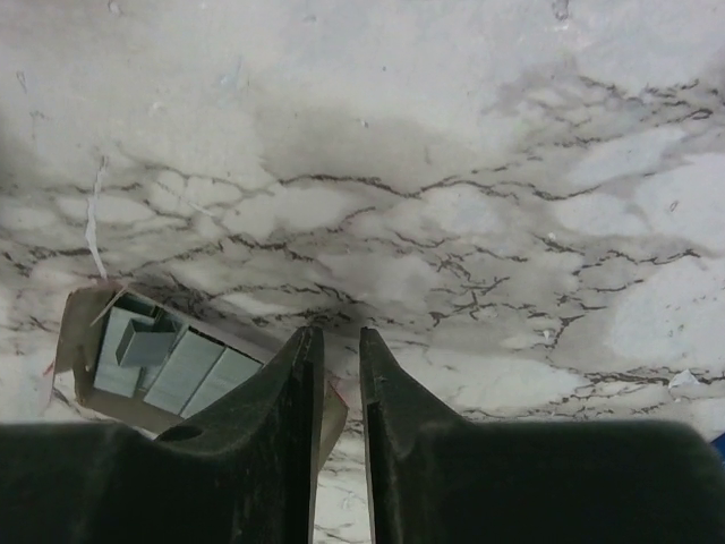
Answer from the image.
Between the spot at pixel x=630, y=399 and the spot at pixel x=254, y=210, the lens is nearest to the spot at pixel x=254, y=210.
The spot at pixel x=381, y=348 lies at roughly 12.1 centimeters from the camera.
The distance from the camera to the spot at pixel x=462, y=465 comes out to 3.2 centimeters.
From where the picture was taken, the spot at pixel x=719, y=346 is about 16.4 centimeters away.
The estimated depth of the spot at pixel x=147, y=70 from the camera is 11.4 centimeters.
